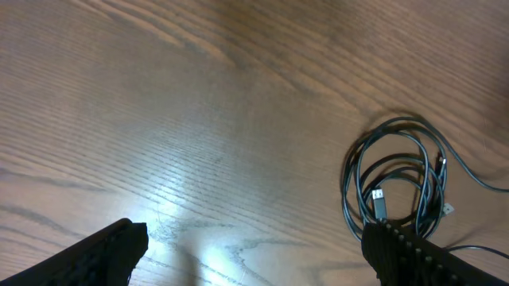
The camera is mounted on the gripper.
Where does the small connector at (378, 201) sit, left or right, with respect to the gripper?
right
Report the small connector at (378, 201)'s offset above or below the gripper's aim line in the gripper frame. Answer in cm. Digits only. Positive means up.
-13.9
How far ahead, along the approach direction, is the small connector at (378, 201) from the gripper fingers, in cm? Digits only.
19.3
